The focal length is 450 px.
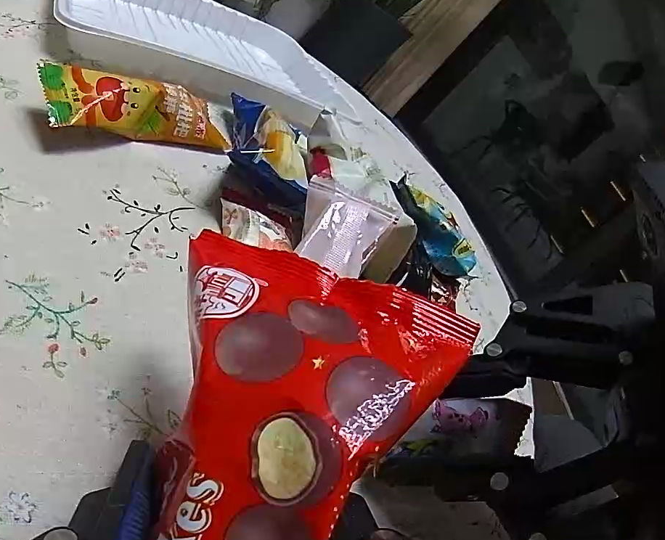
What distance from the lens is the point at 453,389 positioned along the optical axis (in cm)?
18.2

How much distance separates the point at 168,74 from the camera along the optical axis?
0.972 feet

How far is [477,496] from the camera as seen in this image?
149 millimetres

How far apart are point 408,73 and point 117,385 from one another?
285.2 cm

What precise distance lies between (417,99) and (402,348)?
3.04 m

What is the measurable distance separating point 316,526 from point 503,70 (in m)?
3.26

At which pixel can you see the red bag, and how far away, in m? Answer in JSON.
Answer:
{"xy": [279, 458], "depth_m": 0.078}

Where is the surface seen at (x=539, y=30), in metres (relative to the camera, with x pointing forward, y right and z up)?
(2.547, 1.502, 1.664)

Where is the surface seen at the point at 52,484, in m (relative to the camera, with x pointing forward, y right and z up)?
(0.104, -0.082, -0.063)

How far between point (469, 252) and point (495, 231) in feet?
8.34

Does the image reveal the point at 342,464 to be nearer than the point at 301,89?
Yes

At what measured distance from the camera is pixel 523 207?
2847 mm

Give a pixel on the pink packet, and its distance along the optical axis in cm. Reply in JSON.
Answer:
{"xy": [467, 419], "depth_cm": 17.7}

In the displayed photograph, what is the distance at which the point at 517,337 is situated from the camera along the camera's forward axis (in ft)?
0.61

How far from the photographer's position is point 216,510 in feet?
0.25

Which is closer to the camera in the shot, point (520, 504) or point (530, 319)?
point (520, 504)

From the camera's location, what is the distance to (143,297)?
177 millimetres

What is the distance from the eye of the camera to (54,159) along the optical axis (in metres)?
0.19

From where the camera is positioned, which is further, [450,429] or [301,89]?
[301,89]
